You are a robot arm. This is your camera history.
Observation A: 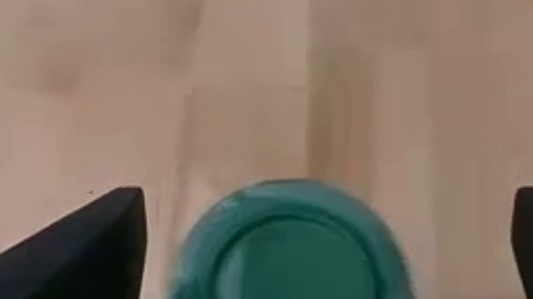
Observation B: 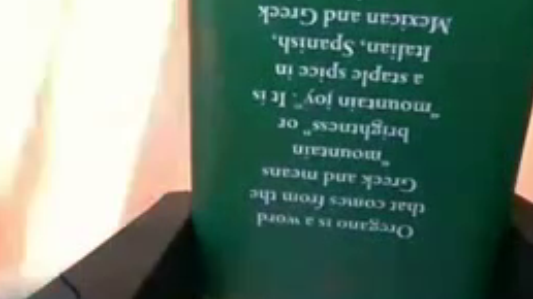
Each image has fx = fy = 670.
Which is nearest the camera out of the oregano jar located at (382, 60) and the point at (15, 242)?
The oregano jar located at (382, 60).
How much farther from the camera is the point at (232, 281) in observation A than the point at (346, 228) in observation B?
40 millimeters.
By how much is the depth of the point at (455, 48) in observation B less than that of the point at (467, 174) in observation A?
172 millimeters.
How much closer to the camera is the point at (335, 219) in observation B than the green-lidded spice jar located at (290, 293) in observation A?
39 millimeters.
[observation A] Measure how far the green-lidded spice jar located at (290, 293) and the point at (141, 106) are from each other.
161 millimeters.
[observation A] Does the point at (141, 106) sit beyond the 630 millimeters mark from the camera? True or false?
False.
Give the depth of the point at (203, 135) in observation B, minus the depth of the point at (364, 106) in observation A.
-178 millimeters.
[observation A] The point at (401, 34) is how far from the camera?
274 millimeters.
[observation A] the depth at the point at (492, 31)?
272 millimeters.
